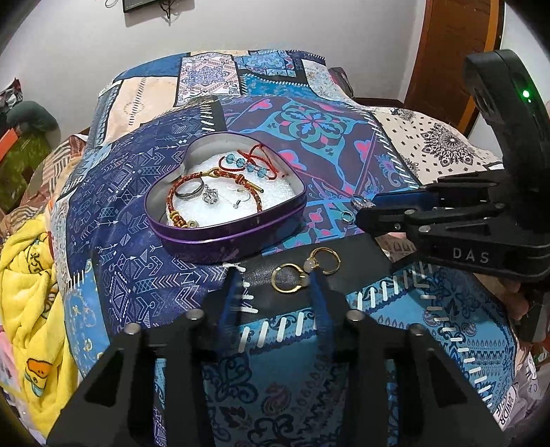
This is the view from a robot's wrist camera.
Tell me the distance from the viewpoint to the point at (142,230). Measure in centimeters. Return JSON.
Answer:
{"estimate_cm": 14.0}
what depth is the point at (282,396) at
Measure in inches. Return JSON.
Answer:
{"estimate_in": 3.0}
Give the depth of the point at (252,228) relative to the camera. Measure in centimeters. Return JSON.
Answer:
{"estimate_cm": 11.8}
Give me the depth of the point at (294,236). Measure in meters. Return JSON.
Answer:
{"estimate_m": 0.144}
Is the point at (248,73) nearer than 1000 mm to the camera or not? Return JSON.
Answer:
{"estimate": true}
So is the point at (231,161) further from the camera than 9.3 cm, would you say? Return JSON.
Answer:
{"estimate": true}
